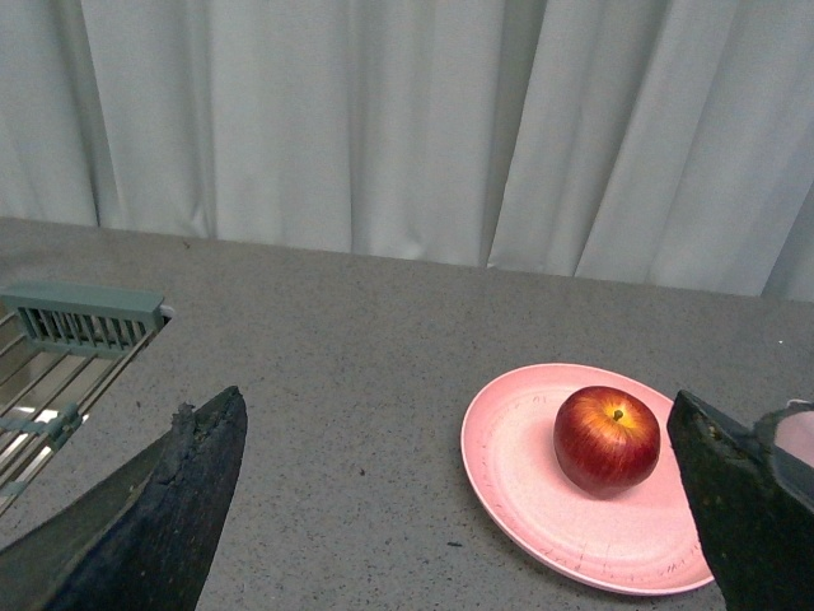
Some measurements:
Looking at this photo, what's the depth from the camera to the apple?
Approx. 380 millimetres
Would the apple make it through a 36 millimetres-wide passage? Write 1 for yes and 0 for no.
0
